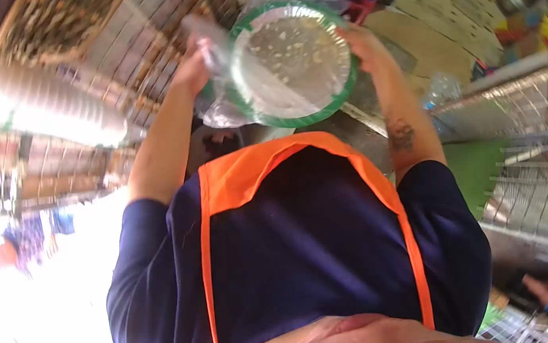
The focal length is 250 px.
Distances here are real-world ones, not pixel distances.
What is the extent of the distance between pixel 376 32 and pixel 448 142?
76.6 cm

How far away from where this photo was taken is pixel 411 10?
3.593 feet

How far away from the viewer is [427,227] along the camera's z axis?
195mm

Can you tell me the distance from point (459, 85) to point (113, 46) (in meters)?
1.392

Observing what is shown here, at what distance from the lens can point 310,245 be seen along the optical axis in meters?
0.212

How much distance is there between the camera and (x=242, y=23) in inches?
16.08

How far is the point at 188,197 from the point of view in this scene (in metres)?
0.285

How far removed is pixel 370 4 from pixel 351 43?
0.740 m

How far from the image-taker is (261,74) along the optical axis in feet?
1.384

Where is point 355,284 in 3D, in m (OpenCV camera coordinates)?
(0.062, 0.092, 0.174)

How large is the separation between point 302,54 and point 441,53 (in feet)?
4.120

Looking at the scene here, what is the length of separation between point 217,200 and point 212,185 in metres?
0.027

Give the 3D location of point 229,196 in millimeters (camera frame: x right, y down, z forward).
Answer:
(-50, 28, 270)

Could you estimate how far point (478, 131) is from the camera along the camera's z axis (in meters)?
0.653

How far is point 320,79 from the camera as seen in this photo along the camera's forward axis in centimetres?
42.6

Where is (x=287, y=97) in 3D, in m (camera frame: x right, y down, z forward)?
(0.023, -0.131, 0.424)

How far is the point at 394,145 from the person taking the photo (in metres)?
0.376
